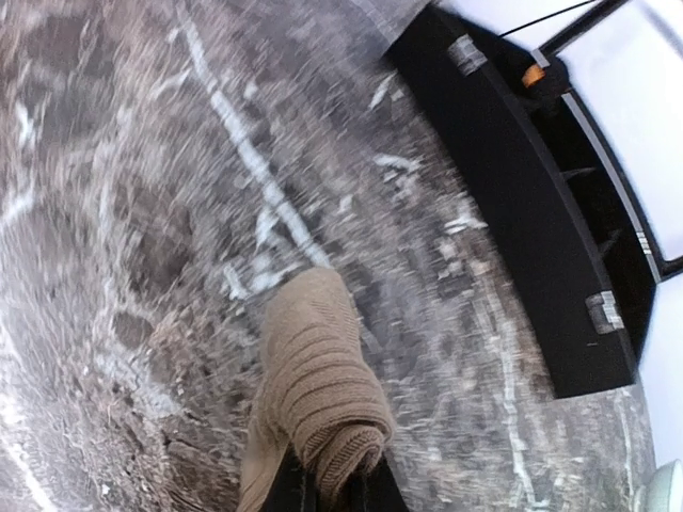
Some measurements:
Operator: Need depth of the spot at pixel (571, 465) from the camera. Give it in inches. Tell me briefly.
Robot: 9.4 inches.
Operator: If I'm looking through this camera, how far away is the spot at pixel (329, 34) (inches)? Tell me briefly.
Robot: 11.2 inches or so.
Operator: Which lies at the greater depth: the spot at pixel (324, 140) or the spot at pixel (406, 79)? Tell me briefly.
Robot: My answer is the spot at pixel (406, 79).
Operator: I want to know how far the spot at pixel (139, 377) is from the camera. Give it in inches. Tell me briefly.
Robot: Maybe 5.0 inches.
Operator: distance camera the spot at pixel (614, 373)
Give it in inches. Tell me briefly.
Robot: I'd estimate 8.2 inches.
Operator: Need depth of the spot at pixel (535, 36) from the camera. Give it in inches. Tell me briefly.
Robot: I'd say 14.6 inches.
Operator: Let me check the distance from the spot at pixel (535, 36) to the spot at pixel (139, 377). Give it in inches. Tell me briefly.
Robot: My estimate is 21.3 inches.
